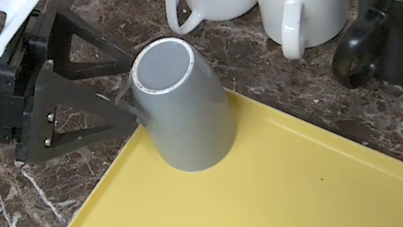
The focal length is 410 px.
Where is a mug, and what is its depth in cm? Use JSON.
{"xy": [185, 108], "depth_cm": 31.9}
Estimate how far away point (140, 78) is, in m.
0.329
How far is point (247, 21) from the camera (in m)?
0.458
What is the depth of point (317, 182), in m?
0.335
